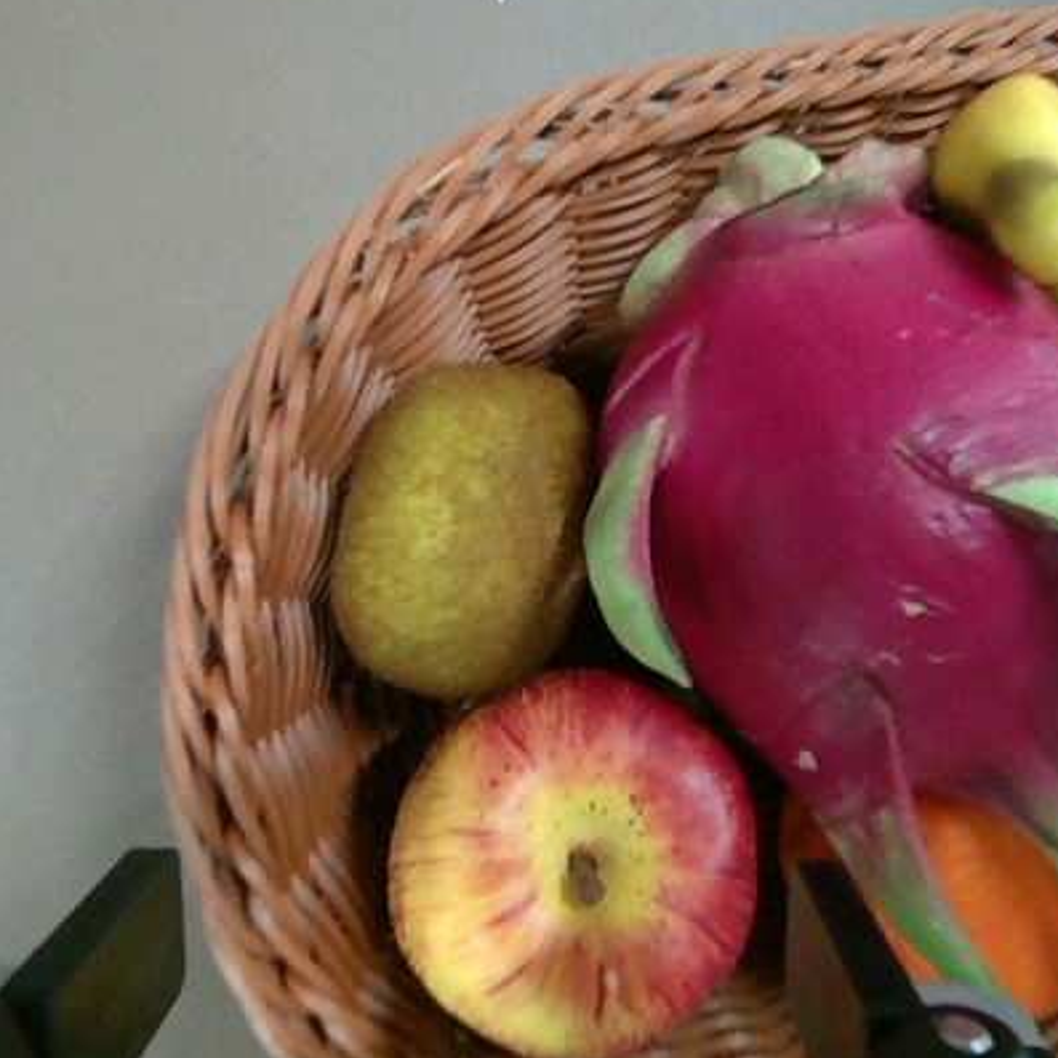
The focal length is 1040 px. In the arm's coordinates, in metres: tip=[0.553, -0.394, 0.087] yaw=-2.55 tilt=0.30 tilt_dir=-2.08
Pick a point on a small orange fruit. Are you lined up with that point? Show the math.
Small orange fruit: at (1003, 888)
Where the gripper would land: (473, 897)
Gap right in the picture ≈ 0.108 m
Gap up in the picture ≈ -0.011 m
Picture right, in the arm's axes = (cos(yaw), sin(yaw)) = (cos(-2.55), sin(-2.55)) = (-0.830, -0.558)
Picture up, in the arm's axes = (-sin(yaw), cos(yaw)) = (0.558, -0.830)
Move = gap right × picture right + gap up × picture up = 0.108 × (-0.830, -0.558) + (-0.011) × (0.558, -0.830) = (-0.096, -0.051) m
New position = tip + move = (0.553, -0.394) + (-0.096, -0.051) = (0.457, -0.445) m
Distance to move = √((-0.096)² + (-0.051)²) = 0.109 m
Lined up (within 0.02 m)? 0.109 ≥ 0.02, so no
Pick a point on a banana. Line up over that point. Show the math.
Banana: at (1032, 169)
Where the gripper would land: (473, 897)
Gap right in the picture ≈ 0.096 m
Gap up in the picture ≈ 0.123 m
Picture right, in the arm's axes = (cos(yaw), sin(yaw)) = (cos(-2.55), sin(-2.55)) = (-0.830, -0.558)
Picture up, in the arm's axes = (-sin(yaw), cos(yaw)) = (0.558, -0.830)
Move = gap right × picture right + gap up × picture up = 0.096 × (-0.830, -0.558) + 0.123 × (0.558, -0.830) = (-0.011, -0.156) m
New position = tip + move = (0.553, -0.394) + (-0.011, -0.156) = (0.542, -0.550) m
Distance to move = √((-0.011)² + (-0.156)²) = 0.156 m
Lined up before the move (within 0.02 m)? 0.156 ≥ 0.02, so no
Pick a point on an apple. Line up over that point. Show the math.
Apple: at (576, 830)
Where the gripper would land: (473, 897)
Gap right in the picture ≈ 0.020 m
Gap up in the picture ≈ 0.008 m
Picture right, in the arm's axes = (cos(yaw), sin(yaw)) = (cos(-2.55), sin(-2.55)) = (-0.830, -0.558)
Picture up, in the arm's axes = (-sin(yaw), cos(yaw)) = (0.558, -0.830)
Move = gap right × picture right + gap up × picture up = 0.020 × (-0.830, -0.558) + 0.008 × (0.558, -0.830) = (-0.012, -0.018) m
New position = tip + move = (0.553, -0.394) + (-0.012, -0.018) = (0.541, -0.412) m
Distance to move = √((-0.012)² + (-0.018)²) = 0.022 m
Lined up before the move (within 0.02 m)? 0.022 ≥ 0.02, so no
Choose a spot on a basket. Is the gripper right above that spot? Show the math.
Basket: at (494, 251)
Where the gripper would land: (473, 897)
Gap right in the picture ≈ 0.011 m
Gap up in the picture ≈ 0.118 m
Picture right, in the arm's axes = (cos(yaw), sin(yaw)) = (cos(-2.55), sin(-2.55)) = (-0.830, -0.558)
Picture up, in the arm's axes = (-sin(yaw), cos(yaw)) = (0.558, -0.830)
Move = gap right × picture right + gap up × picture up = 0.011 × (-0.830, -0.558) + 0.118 × (0.558, -0.830) = (0.057, -0.104) m
New position = tip + move = (0.553, -0.394) + (0.057, -0.104) = (0.610, -0.498) m
Distance to move = √(0.057² + (-0.104)²) = 0.119 m
Lined up (within 0.02 m)? 0.119 ≥ 0.02, so no
